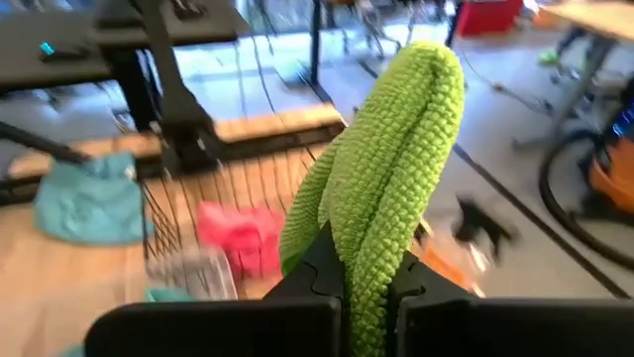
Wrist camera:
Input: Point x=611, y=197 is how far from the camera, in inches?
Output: About 72.9 inches.
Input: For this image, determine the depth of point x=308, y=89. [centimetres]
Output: About 280.8 centimetres.
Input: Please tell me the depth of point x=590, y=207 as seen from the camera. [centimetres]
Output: About 190.2 centimetres.
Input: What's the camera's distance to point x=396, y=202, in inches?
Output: About 2.9 inches.
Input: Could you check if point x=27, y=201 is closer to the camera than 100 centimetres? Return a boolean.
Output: True
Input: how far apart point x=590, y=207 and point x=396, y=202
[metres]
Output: About 2.428 metres.
